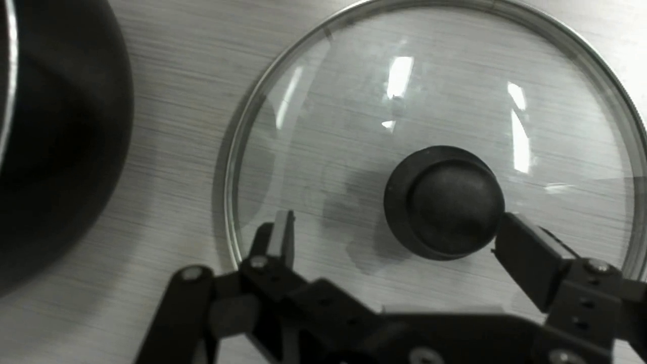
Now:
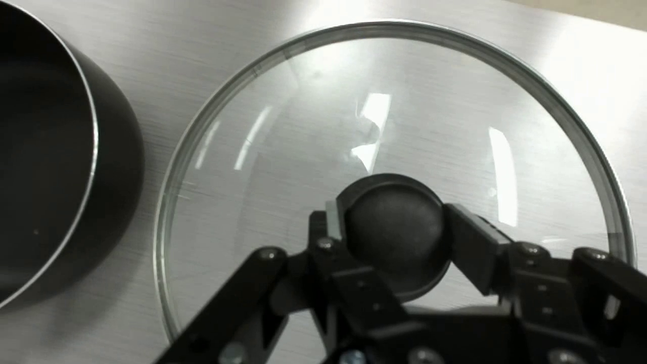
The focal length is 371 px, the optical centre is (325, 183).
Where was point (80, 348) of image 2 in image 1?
[61, 349]
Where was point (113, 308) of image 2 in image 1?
[101, 295]
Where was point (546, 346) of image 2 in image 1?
on the gripper
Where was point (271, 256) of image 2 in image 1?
on the gripper
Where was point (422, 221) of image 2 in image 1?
moved
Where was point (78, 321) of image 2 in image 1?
[55, 313]
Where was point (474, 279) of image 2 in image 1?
on the gripper
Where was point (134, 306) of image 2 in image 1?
[129, 294]
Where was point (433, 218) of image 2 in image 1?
moved
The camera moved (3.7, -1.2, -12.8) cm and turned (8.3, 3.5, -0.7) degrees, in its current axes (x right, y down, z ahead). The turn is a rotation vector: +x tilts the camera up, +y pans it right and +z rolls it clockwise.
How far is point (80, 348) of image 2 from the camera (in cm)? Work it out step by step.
Same point in image 1: (61, 349)
Lens distortion: small
Corrected for the turn = (61, 349) rotated by (-8.3, -3.5, 0.7) degrees = (-2, 425)
Parallax in x = -2 - 80 = -82 px
Pixels from centre = -2 - 325 = -327 px
Depth = (focal length × move right - pixels from centre × move ahead) / parallax = (371 × 3.7 - (-327) × (-12.8)) / (-82) = (1372.7 - 4185.6) / (-82) = -2812.9 / (-82) = 34.3 cm
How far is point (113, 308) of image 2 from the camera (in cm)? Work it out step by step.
Same point in image 1: (101, 295)
Lens distortion: small
Corrected for the turn = (101, 295) rotated by (-8.3, -3.5, 0.7) degrees = (53, 360)
Parallax in x = 53 - 113 = -60 px
Pixels from centre = 53 - 325 = -272 px
Depth = (focal length × move right - pixels from centre × move ahead) / parallax = (371 × 3.7 - (-272) × (-12.8)) / (-60) = (1372.7 - 3481.6) / (-60) = -2108.9 / (-60) = 35.1 cm
